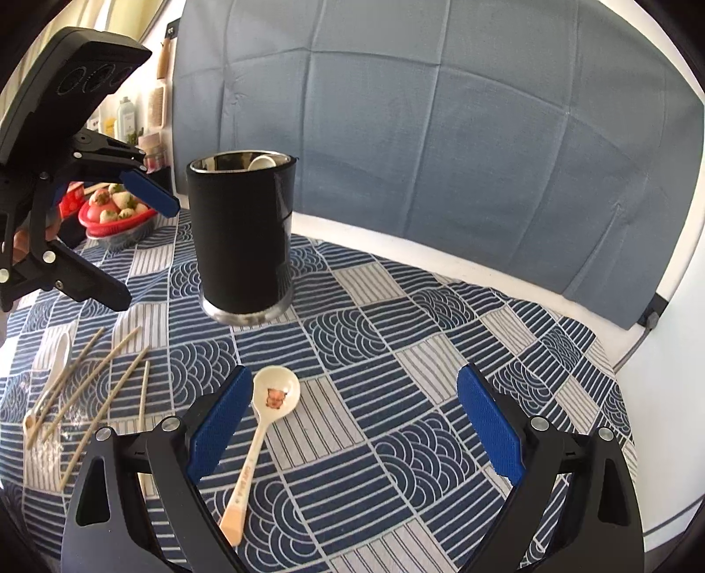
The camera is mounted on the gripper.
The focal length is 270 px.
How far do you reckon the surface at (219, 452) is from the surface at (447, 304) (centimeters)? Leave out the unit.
33.3
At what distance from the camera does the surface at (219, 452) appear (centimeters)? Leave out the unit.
7.3
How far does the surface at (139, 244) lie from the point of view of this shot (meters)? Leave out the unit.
0.350
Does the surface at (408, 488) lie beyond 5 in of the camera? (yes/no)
Yes
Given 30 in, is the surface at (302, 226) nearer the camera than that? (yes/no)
Yes
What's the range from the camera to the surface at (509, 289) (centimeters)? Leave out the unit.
40.4
